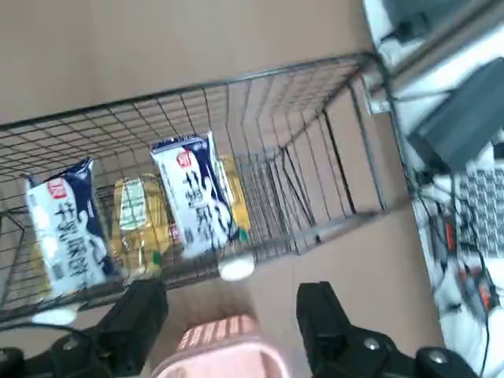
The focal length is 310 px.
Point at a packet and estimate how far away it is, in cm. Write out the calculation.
Pixel: (186, 159)
Edge pixels: (179, 137), (213, 248)
Size in the image = √((213 - 179)² + (248 - 137)²) = 116 px
Actual size ≈ 8.6 cm
Depth = focal length × actual size / size in the image = 310 × 8.6 / 116 = 23.0 cm
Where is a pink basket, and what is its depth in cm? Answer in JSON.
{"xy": [223, 348], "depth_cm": 41.3}
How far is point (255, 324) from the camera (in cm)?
56.7
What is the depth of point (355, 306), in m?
0.61
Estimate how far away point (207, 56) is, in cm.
60.2
